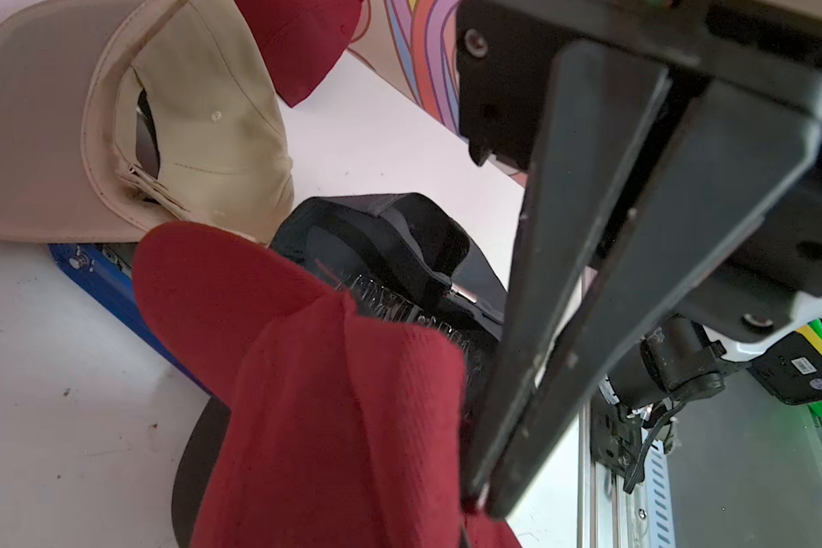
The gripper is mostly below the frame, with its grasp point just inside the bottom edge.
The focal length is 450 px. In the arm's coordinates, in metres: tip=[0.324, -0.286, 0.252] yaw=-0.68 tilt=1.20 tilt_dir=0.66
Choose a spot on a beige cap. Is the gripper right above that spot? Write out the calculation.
Beige cap: pixel (57, 179)
Going straight down, the gripper lands at: (426, 534)
Offset right in the picture ≈ -0.162 m
Offset up in the picture ≈ 0.211 m
Picture right, in the arm's axes = (cos(yaw), sin(yaw)) = (cos(-0.68), sin(-0.68)) = (0.778, -0.629)
Picture up, in the arm's axes = (-sin(yaw), cos(yaw)) = (0.629, 0.778)
Move = offset right × picture right + offset up × picture up = -0.162 × (0.778, -0.629) + 0.211 × (0.629, 0.778) = (0.007, 0.266) m
Target = tip + move = (0.324, -0.286) + (0.007, 0.266) = (0.331, -0.020) m
Distance to move = √(0.007² + 0.266²) = 0.266 m
Lined up (within 0.02 m)? 0.266 ≥ 0.02, so no
